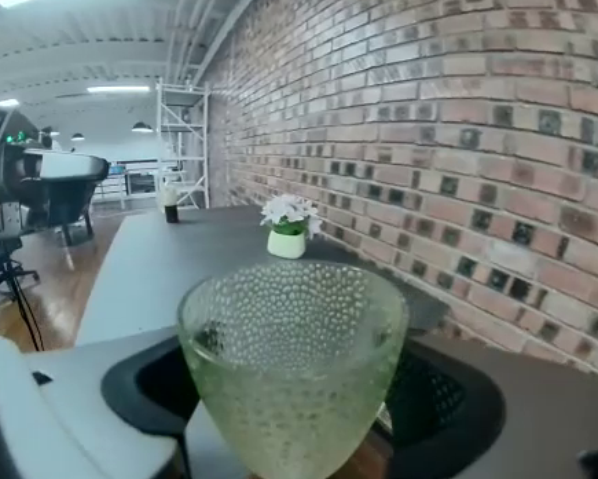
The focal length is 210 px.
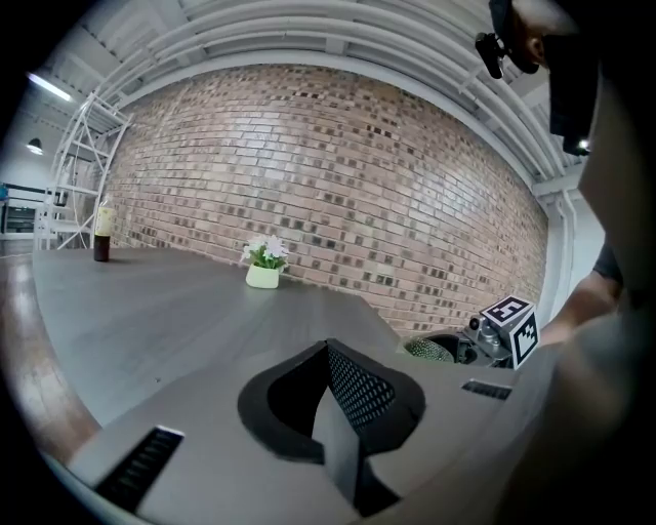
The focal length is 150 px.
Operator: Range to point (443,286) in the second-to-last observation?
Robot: 49.5 cm
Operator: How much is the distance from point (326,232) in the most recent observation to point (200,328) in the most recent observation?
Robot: 69.0 cm
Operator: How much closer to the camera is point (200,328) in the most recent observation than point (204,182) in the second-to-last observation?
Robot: 239.7 cm
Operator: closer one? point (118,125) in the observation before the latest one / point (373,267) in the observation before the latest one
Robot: point (373,267) in the observation before the latest one
